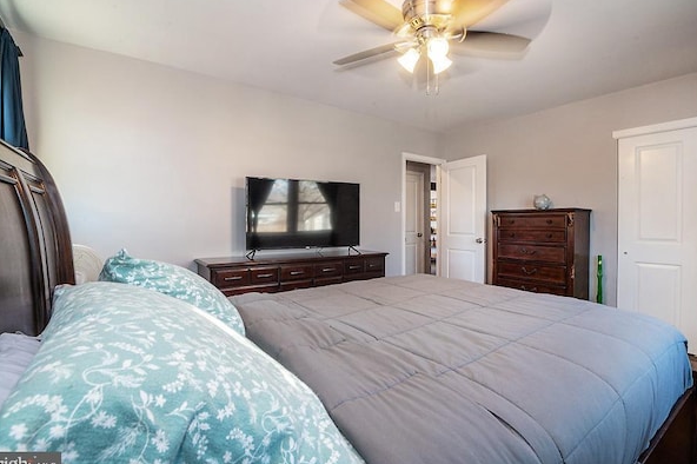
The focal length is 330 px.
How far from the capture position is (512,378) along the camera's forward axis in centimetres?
94

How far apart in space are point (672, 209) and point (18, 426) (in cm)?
445

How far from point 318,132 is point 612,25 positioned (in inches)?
109

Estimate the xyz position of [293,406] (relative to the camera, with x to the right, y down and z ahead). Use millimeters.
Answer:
(-92, 296, 568)

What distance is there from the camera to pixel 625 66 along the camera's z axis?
9.29 feet

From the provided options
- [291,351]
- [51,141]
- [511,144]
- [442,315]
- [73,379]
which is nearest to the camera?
[73,379]

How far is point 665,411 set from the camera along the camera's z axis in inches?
48.0

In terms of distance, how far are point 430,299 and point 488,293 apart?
408mm

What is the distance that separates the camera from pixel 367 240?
4.33 m

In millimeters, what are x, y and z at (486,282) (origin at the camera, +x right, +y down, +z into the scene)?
(1884, 675, 4452)

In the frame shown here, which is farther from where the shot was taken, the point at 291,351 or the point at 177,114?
the point at 177,114

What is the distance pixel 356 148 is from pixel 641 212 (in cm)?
315

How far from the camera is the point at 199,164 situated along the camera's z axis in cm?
317

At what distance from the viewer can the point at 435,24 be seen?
1976 millimetres

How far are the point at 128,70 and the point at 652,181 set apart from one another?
16.4ft

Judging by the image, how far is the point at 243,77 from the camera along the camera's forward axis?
126 inches

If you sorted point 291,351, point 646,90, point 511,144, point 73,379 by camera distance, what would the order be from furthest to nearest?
point 511,144 > point 646,90 > point 291,351 > point 73,379

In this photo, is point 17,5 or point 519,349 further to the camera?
point 17,5

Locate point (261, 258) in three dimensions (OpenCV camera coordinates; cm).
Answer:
(-89, 27, 346)

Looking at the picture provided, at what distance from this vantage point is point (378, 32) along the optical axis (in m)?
2.39

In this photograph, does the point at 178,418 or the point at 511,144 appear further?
the point at 511,144

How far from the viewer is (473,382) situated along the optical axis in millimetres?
926

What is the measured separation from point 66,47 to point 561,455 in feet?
12.6
